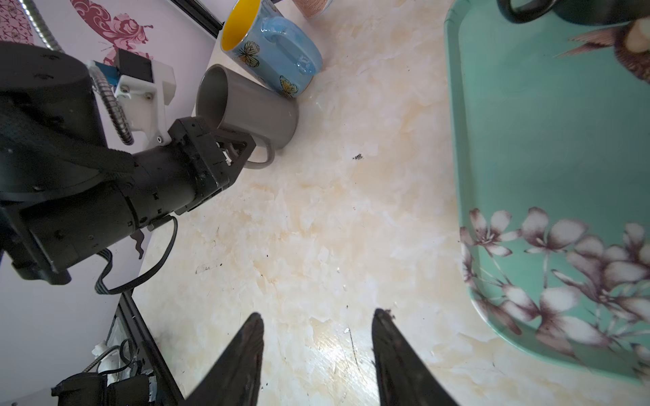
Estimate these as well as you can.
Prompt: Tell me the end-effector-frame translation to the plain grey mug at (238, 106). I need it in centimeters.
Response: left by 9.0 cm; up by 5.1 cm; forward by 22.9 cm

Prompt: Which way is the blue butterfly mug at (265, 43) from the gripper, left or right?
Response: left

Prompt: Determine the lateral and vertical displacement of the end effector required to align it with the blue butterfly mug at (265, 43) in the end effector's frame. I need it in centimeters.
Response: left by 5.9 cm; up by 11.6 cm

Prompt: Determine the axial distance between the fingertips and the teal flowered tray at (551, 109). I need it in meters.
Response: ~0.122 m

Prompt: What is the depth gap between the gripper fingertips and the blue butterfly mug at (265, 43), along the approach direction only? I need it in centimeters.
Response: ~27.2 cm

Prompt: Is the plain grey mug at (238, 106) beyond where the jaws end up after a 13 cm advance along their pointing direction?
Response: yes

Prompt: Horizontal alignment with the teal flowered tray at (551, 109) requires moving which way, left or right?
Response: right

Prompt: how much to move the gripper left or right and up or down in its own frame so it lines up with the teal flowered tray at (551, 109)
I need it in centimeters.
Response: right by 18.7 cm; up by 6.2 cm

